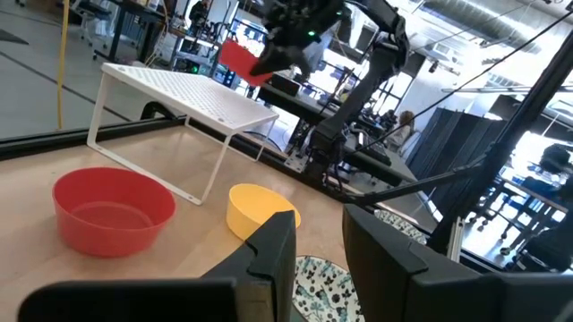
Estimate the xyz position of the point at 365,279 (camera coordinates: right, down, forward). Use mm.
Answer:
(21, 32, 80)

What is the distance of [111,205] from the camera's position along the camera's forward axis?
35.8 centimetres

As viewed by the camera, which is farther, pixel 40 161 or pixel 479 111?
pixel 479 111

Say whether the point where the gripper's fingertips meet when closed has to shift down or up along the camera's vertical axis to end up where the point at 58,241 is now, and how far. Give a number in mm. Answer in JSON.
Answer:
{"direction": "down", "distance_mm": 59}

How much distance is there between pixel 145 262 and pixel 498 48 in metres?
4.807

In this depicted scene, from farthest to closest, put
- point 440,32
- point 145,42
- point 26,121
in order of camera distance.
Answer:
point 440,32 → point 145,42 → point 26,121

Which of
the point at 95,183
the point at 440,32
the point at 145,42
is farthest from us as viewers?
the point at 440,32

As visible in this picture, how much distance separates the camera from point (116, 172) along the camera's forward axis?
35.2cm

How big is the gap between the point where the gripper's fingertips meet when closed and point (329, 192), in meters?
0.647

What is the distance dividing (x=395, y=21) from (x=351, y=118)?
239 millimetres

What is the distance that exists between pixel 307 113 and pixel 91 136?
798 millimetres

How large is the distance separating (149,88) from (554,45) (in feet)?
14.435

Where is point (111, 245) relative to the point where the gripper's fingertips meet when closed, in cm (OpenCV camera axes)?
(-18.3, 6.0, 17.0)

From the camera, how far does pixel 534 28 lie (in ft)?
10.404

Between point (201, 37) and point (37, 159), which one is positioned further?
point (201, 37)

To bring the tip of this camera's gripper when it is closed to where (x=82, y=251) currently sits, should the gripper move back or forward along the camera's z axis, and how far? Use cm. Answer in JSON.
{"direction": "forward", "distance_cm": 17.2}

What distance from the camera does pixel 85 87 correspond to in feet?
8.381

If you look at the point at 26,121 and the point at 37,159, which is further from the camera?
the point at 26,121

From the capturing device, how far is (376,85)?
721 millimetres

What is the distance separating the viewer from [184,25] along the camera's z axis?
3334mm

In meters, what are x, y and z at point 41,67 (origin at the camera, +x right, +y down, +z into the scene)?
(-2.138, -0.833, 2.480)

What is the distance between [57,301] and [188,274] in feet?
1.034

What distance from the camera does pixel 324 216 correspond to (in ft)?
2.034

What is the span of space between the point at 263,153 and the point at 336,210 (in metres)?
0.243

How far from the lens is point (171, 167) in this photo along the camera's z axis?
52.1 centimetres

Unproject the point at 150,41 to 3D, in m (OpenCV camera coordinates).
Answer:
(-1.602, -1.419, 3.337)

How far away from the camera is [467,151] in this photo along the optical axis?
3.411 metres
